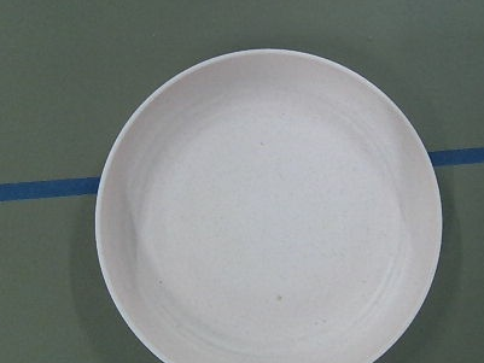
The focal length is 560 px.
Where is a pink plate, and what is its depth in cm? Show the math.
Pixel: (267, 223)
Edge pixels: (95, 223), (441, 223)
Span in pixels = 441 - 95 = 346 px
Actual span ~ 20.3 cm
Depth = focal length * actual span / span in pixels = 560 * 20.3 / 346 = 32.9 cm
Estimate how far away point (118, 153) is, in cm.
31.6
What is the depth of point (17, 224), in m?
0.33
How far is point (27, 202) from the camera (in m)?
0.33
